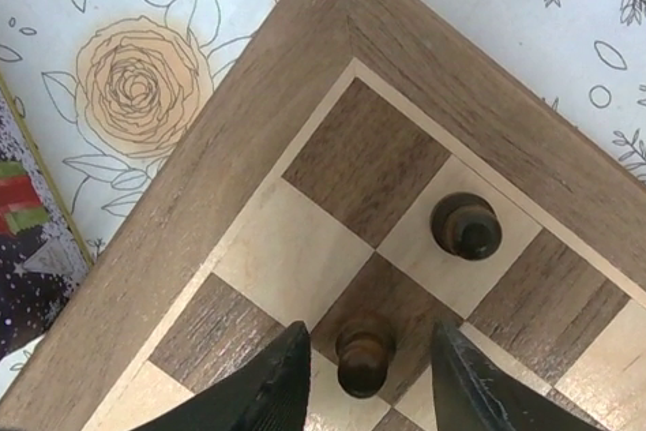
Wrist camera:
1. At what distance from the camera does the small dark brown wooden chessman located at (367, 344) appear?
~5.2 in.
2. Tell me the width of the small dark brown wooden chessman located at (367, 344) in the real world.
~0.5 in.
